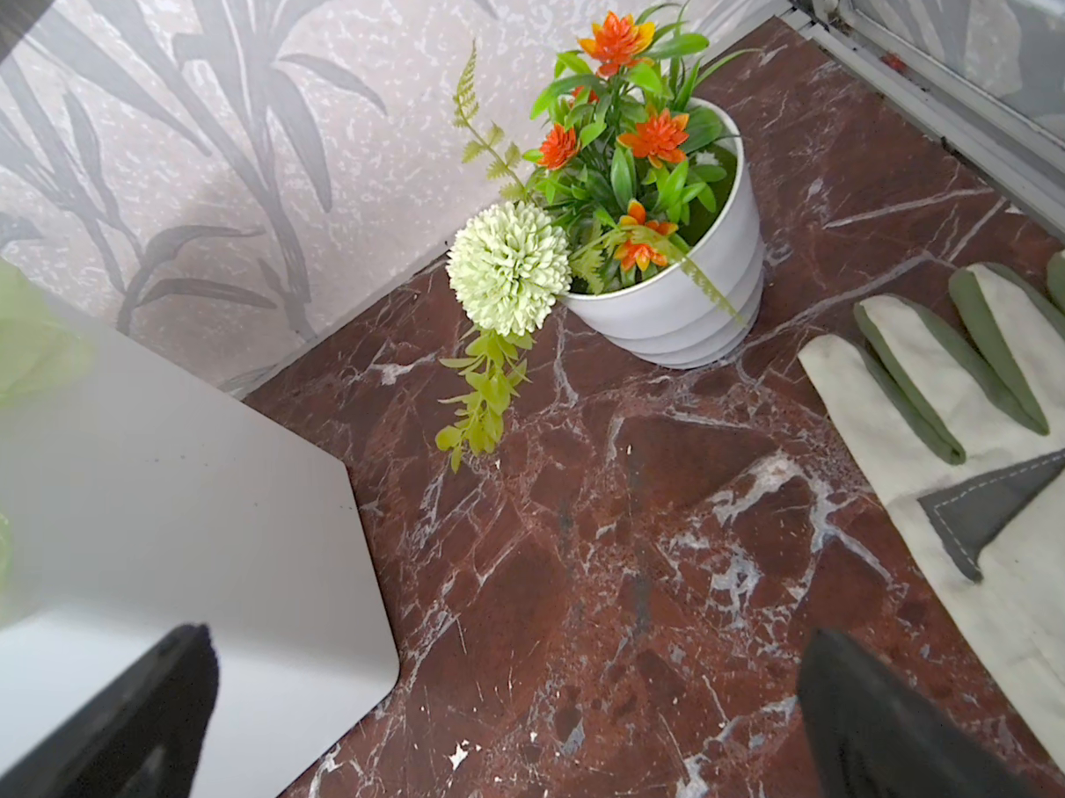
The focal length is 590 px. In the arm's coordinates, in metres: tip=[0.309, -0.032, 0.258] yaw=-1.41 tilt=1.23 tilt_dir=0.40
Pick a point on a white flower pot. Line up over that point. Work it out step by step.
White flower pot: pixel (658, 319)
Where the gripper would land: (824, 765)
Error right in the picture ≈ -0.006 m
Error up in the picture ≈ 0.174 m
Picture right, in the arm's axes = (cos(yaw), sin(yaw)) = (cos(-1.41), sin(-1.41)) = (0.160, -0.987)
Picture up, in the arm's axes = (-sin(yaw), cos(yaw)) = (0.987, 0.160)
Move = error right × picture right + error up × picture up = -0.006 × (0.160, -0.987) + 0.174 × (0.987, 0.160) = (0.171, 0.034) m
Target = tip + move = (0.309, -0.032) + (0.171, 0.034) = (0.480, 0.002) m
Distance to move = √(0.171² + 0.034²) = 0.174 m
Already lined up (within 0.02 m)? 0.174 ≥ 0.02, so no
